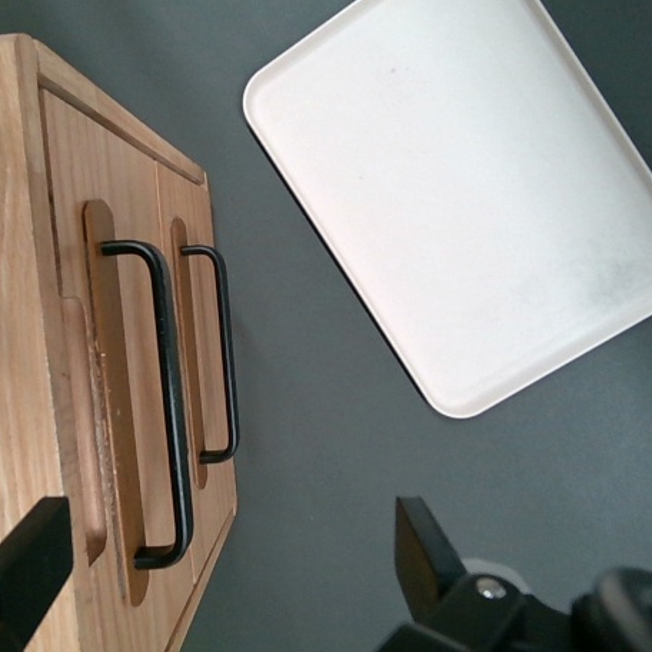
> How far must the end effector travel sideways and vertically to aim directly at the tray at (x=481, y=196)?
[a] 20.9 centimetres right, then 11.9 centimetres up
[b] 20.9 centimetres right, then 11.9 centimetres down
[c] 20.9 centimetres left, then 11.9 centimetres up
[d] 20.9 centimetres left, then 11.9 centimetres down
[a]
> What's the approach-axis offset to the tray from the fingertips?
[a] 36.7 centimetres
[b] 26.1 centimetres
[c] 51.5 centimetres
[a]
